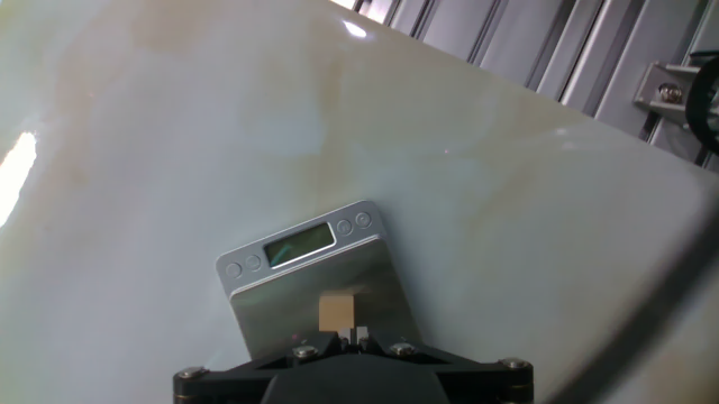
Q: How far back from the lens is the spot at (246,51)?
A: ~31.8 centimetres
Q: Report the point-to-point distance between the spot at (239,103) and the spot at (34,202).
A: ~14.0 centimetres
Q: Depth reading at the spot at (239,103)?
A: ~31.8 centimetres
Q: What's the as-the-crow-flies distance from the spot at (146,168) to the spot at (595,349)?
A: ~30.3 centimetres
